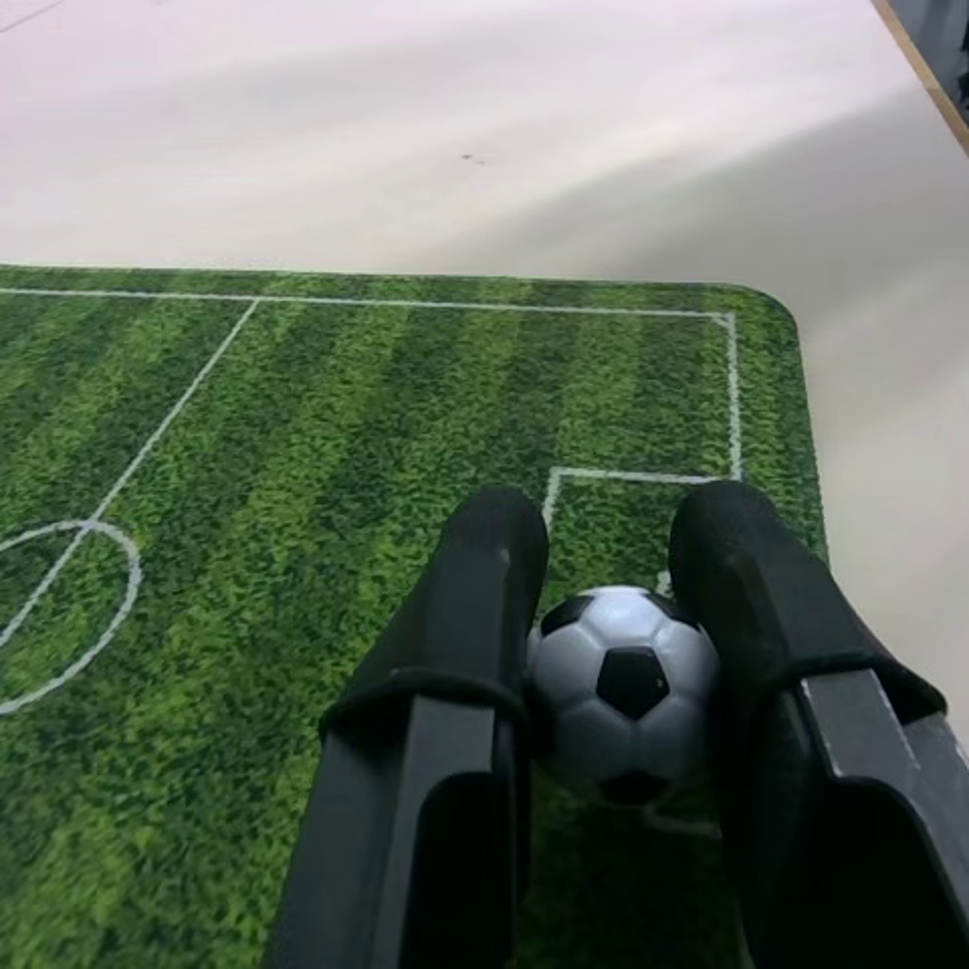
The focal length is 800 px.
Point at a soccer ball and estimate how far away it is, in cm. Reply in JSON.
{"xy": [622, 671], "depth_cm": 7.6}
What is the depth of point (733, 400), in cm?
15.0
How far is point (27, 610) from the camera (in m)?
0.13
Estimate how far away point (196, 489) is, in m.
0.15
